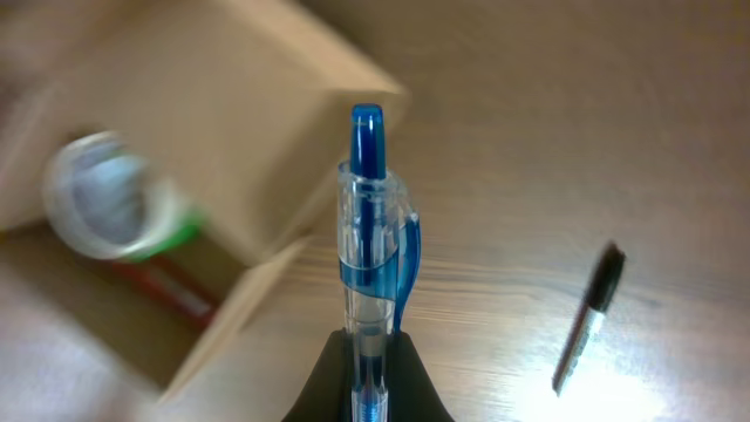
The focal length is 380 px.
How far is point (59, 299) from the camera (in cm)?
29.3
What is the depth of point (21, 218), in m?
0.306
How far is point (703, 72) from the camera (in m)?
0.278
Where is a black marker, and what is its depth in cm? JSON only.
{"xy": [607, 273], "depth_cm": 30.7}
